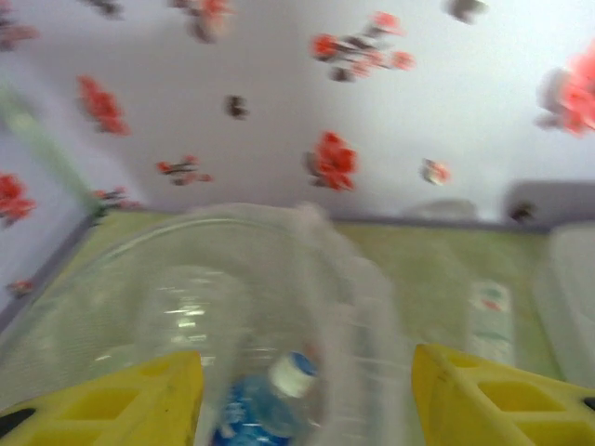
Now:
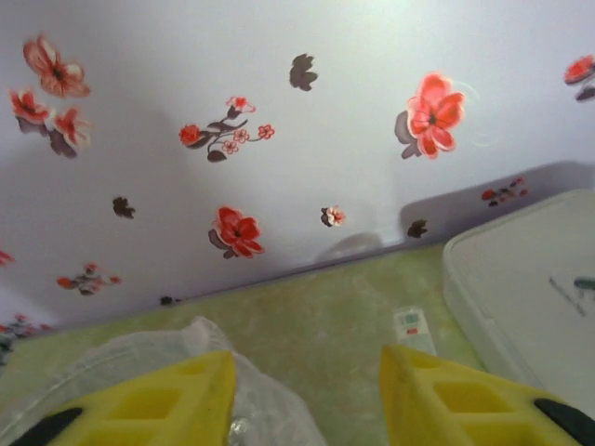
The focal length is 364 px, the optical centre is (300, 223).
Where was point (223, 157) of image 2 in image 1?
[346, 78]
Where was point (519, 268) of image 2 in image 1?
out of view
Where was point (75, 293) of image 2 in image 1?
[169, 180]
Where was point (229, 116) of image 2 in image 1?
[369, 33]
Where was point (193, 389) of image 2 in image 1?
on the gripper
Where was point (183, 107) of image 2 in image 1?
[326, 13]
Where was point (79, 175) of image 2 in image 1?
[207, 63]
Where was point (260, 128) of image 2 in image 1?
[397, 55]
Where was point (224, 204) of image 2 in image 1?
[331, 129]
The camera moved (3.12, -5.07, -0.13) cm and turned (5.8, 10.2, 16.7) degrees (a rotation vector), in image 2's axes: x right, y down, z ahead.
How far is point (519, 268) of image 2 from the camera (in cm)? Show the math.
Match in image 1: out of view, so can't triangulate
Depth by eye ≈ 42.2 cm
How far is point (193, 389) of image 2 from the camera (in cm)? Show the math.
Match in image 1: it moves with the camera, so can't triangulate
Depth by eye ≈ 7.0 cm
